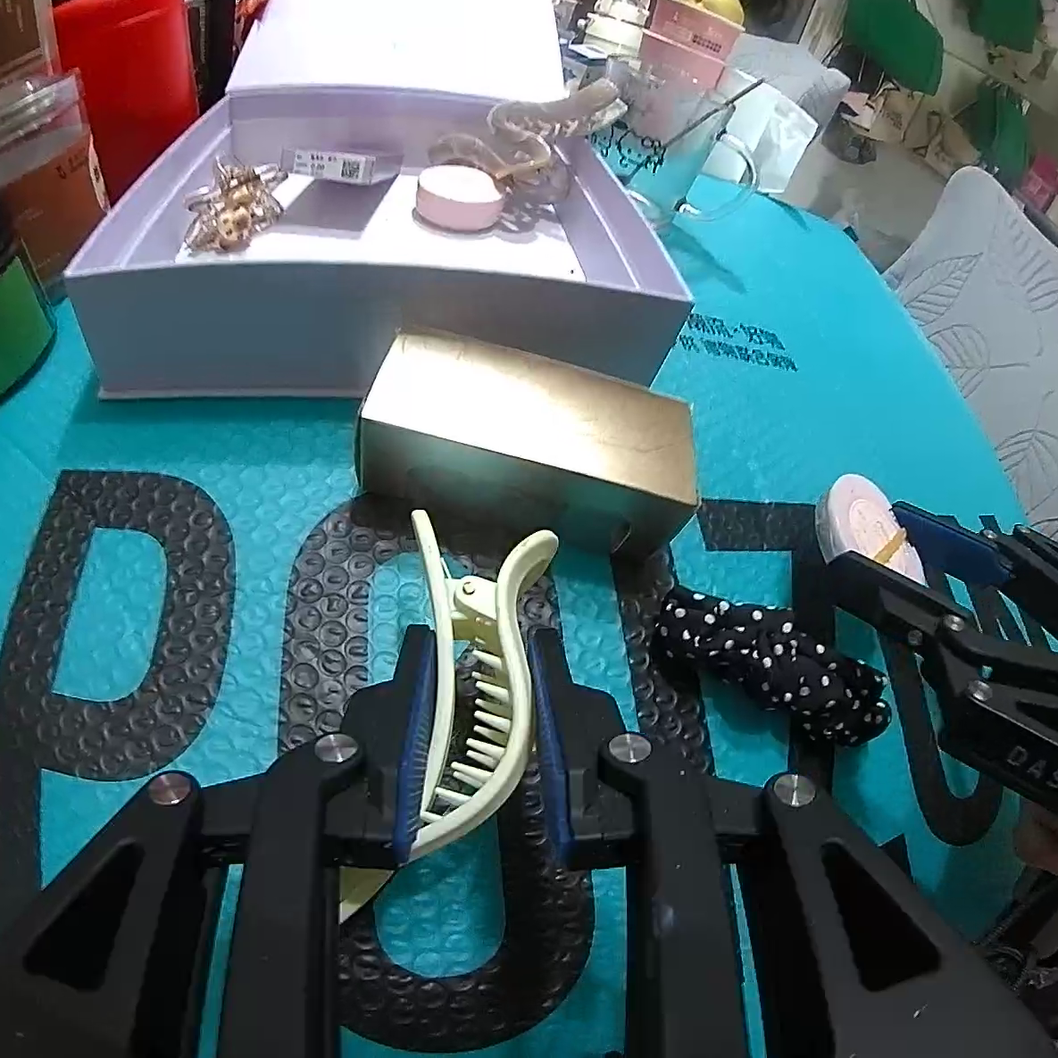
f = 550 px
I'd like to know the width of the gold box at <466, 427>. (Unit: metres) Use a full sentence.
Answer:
The physical width of the gold box at <466, 427> comes out to 0.053 metres.
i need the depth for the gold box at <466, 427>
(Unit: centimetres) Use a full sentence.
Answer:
In this image, the depth of the gold box at <466, 427> is roughly 14.8 centimetres.
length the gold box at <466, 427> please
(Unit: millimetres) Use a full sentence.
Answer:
Along its longest axis, the gold box at <466, 427> measures 98 millimetres.
